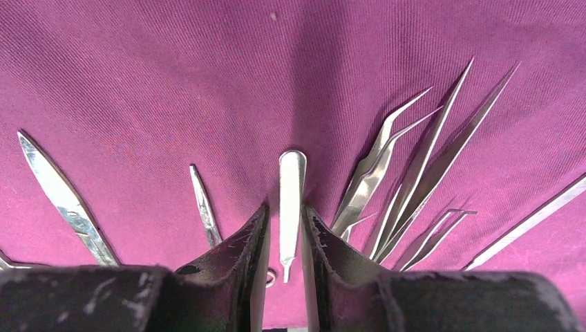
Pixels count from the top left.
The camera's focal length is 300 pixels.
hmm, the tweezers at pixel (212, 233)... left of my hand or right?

Left, judging by the image.

